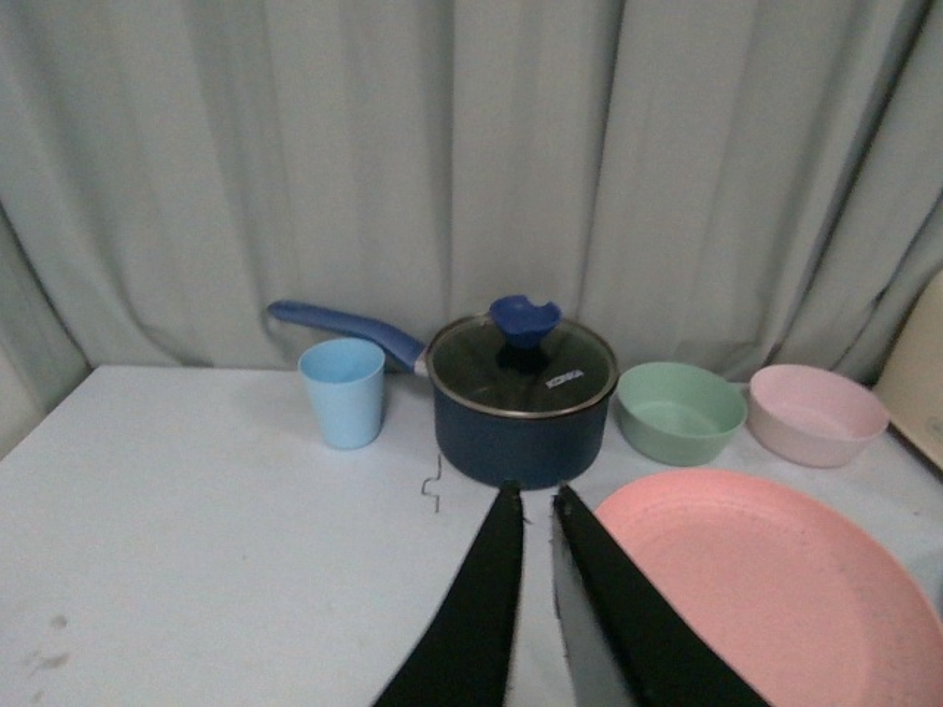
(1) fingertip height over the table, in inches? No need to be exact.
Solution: about 12 in
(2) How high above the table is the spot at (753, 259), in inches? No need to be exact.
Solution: about 6 in
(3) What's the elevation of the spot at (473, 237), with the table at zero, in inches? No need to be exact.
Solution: about 7 in
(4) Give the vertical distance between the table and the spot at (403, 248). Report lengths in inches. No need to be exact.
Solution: about 6 in
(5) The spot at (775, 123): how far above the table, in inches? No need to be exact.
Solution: about 11 in
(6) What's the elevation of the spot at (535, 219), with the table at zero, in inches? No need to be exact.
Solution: about 8 in
